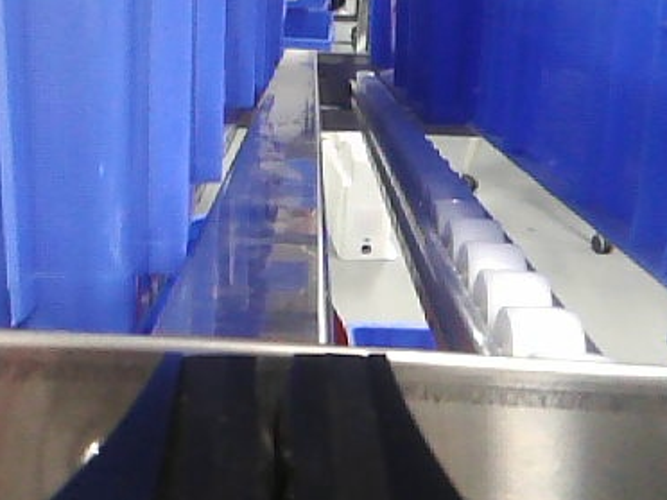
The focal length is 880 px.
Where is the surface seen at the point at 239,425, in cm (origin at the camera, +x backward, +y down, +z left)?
(-9.2, 1.8, 1.0)

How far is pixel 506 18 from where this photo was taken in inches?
22.35

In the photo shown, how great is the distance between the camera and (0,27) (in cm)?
19.9

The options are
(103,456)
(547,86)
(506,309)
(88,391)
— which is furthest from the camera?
(547,86)

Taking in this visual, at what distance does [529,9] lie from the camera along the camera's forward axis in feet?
1.684

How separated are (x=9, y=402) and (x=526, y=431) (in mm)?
114

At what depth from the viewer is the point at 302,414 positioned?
9.3cm

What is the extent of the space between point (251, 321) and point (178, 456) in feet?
0.445

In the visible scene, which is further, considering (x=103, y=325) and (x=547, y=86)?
(x=547, y=86)

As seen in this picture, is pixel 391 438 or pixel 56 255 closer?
pixel 391 438

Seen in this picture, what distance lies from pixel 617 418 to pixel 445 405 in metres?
0.036

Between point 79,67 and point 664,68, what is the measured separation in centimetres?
19.6

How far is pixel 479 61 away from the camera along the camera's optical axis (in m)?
0.658

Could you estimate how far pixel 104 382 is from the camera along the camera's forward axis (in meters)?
0.195

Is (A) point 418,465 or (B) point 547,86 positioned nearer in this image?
(A) point 418,465

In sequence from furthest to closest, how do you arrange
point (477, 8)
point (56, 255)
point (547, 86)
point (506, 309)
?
point (477, 8) > point (547, 86) > point (506, 309) > point (56, 255)

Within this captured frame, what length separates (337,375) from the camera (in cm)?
10.0

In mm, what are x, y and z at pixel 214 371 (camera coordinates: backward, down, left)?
(-102, 14, 13)

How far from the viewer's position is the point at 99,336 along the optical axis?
0.196m

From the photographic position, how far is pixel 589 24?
0.389 metres

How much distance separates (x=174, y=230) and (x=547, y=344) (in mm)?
121

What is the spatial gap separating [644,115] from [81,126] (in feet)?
0.658

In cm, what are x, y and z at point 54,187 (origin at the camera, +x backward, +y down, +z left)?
(-22.3, -1.6, 7.1)
